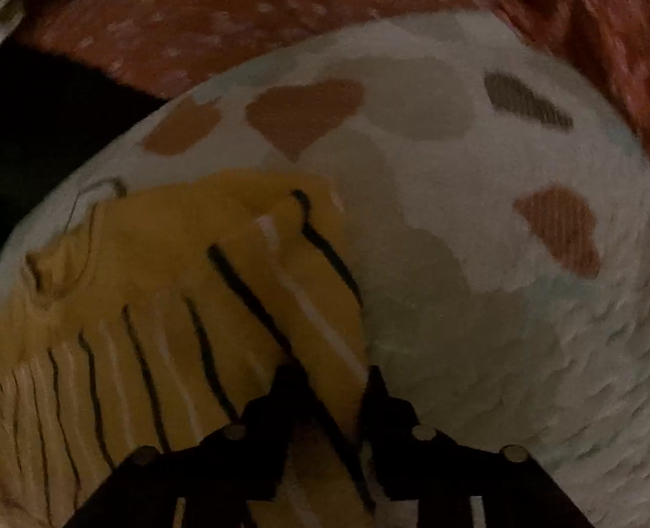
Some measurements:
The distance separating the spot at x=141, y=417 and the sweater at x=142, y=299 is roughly 2.4 inches.
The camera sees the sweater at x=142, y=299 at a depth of 5.6 inches.
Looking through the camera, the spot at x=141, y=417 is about 4.6 inches away.
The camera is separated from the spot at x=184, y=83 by 11.0 inches.
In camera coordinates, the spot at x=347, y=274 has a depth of 5.1 inches.
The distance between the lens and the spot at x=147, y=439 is 4.4 inches.
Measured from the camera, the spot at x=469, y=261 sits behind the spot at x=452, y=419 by 1.1 inches.
